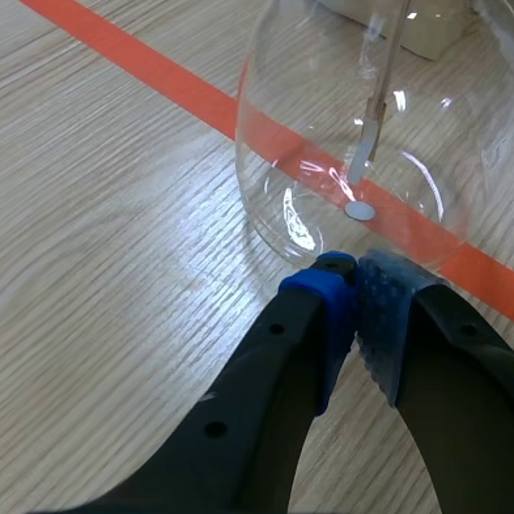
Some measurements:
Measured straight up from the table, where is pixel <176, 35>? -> Its height is 0.0 centimetres.
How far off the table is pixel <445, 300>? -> Its height is 8.2 centimetres.
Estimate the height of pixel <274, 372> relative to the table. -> It's 9.2 centimetres up.
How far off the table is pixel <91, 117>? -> Its height is 0.0 centimetres.
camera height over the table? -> The camera is at 16.9 centimetres.
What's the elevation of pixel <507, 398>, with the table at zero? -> It's 9.9 centimetres up.
